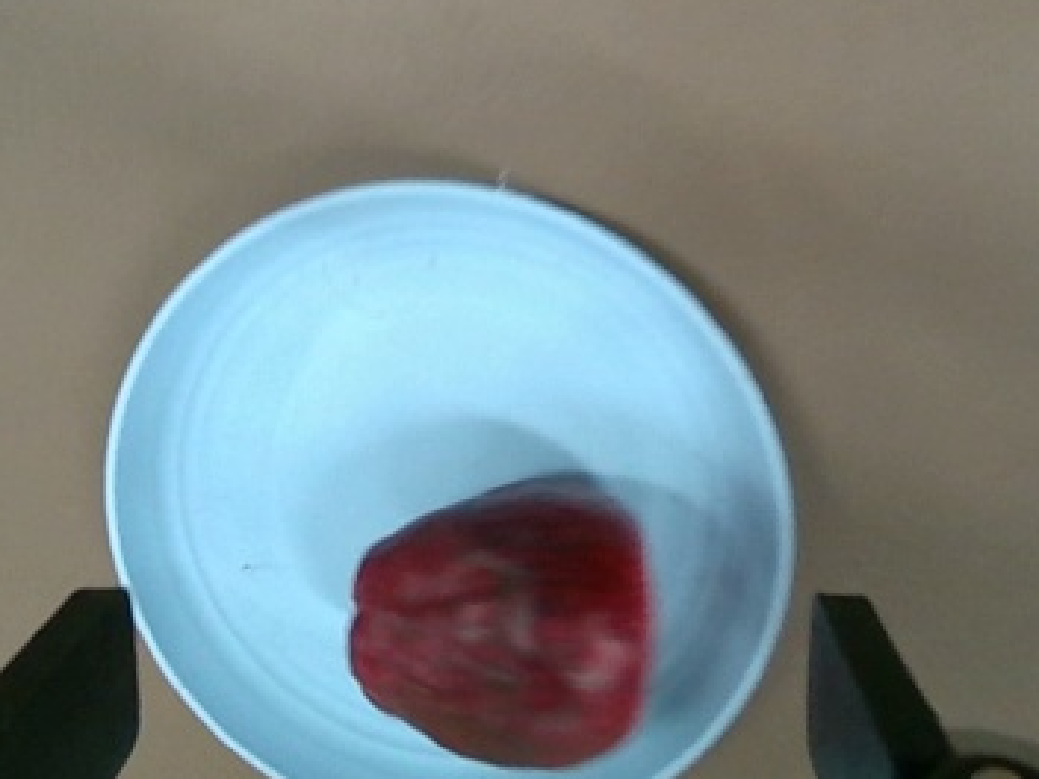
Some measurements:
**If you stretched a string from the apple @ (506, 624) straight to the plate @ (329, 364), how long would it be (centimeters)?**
Roughly 9.5 cm

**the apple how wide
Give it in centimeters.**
Roughly 8.1 cm

